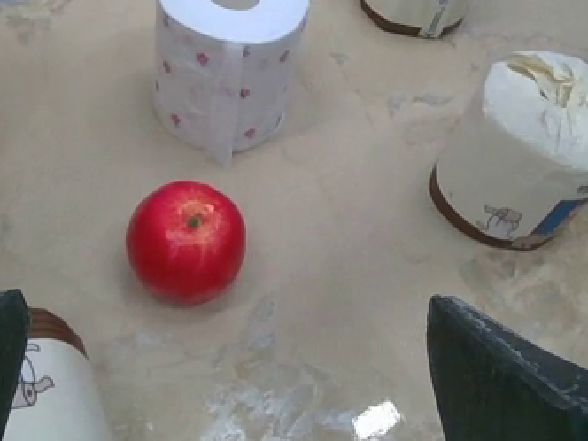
Suppose the red apple moved straight down the image without any sideways drift. Would it end up in the right half of the frame? -> no
From which side should air be blown at the red apple to move it away from the photo's middle, right or left? -> right
Reading the photo row by row from the top, which of the bare white roll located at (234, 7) or the red apple would you reach first? -> the bare white roll
After a quarter turn clockwise of the image, which of the bare white roll or the red apple lies closer to the left edge? -> the red apple
